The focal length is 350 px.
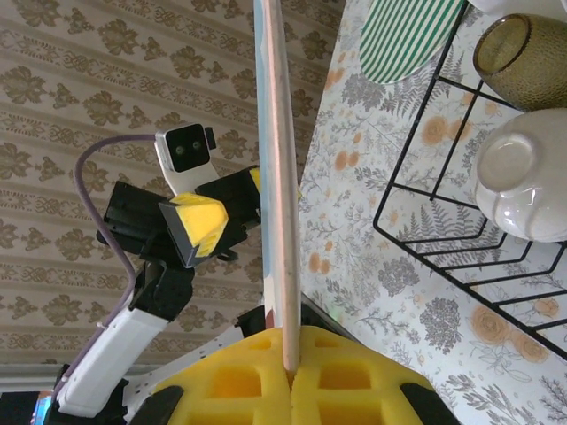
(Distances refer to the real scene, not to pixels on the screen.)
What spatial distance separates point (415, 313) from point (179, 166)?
13.18 inches

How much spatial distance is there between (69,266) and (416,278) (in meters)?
0.668

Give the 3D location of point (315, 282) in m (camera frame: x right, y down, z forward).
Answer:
(0.057, 0.133, 0.661)

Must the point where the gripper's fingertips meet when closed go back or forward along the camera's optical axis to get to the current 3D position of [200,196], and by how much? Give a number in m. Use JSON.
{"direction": "forward", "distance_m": 0.214}

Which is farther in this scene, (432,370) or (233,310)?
(233,310)

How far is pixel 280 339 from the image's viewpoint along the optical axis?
0.269ft

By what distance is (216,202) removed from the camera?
273 mm

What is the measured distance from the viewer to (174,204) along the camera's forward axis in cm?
28.0

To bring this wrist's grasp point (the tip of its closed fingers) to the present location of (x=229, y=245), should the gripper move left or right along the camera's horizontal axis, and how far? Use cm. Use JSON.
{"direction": "left", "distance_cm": 5.7}

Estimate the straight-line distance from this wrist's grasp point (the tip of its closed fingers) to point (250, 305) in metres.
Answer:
0.821

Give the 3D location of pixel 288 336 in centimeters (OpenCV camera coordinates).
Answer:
(0.0, 2.6, 7.2)

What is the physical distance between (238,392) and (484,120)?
1.418 feet

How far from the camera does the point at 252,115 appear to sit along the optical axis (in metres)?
0.804

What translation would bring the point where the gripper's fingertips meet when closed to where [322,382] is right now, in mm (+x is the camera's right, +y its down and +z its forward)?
(6, -2, -25)

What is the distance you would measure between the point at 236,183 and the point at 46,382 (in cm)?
68.6

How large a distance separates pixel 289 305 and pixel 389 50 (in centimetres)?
62.1

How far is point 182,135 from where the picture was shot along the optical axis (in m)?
0.330

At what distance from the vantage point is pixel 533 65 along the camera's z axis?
10.60 inches

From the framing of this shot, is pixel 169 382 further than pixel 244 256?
No

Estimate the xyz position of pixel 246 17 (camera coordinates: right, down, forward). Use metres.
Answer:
(-0.087, -0.432, 0.760)

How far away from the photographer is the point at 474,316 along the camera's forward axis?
368 mm

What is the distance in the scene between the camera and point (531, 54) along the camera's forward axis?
26.5 cm

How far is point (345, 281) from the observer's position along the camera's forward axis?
0.579 m

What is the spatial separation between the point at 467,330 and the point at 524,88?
0.246 m

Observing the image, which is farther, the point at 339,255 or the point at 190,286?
the point at 339,255

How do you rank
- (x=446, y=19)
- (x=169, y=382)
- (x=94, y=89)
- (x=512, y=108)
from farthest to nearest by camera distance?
(x=94, y=89) → (x=446, y=19) → (x=512, y=108) → (x=169, y=382)

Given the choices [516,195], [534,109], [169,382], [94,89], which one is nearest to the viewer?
[169,382]
